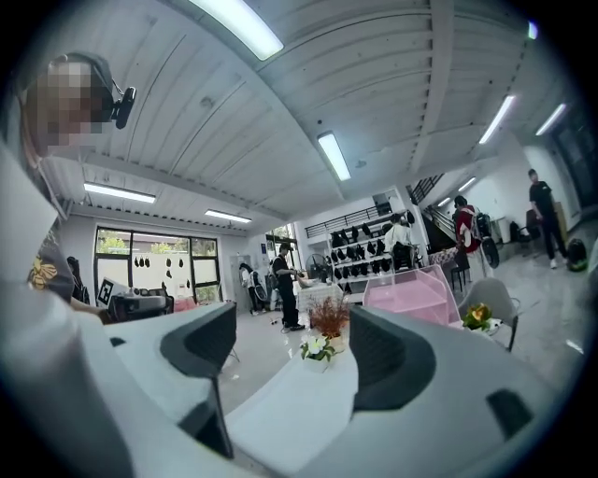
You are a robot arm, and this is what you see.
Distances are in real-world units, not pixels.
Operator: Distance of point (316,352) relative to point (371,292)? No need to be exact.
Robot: 0.3 m.
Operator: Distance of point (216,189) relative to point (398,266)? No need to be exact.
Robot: 3.3 m.
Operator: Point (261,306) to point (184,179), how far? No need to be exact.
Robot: 3.9 m.
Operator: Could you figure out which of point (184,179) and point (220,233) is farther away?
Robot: Point (220,233).
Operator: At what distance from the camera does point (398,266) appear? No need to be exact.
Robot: 1.7 m.
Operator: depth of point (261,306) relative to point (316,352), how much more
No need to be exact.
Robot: 3.7 m.
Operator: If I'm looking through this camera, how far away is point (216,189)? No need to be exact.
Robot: 2.4 m.
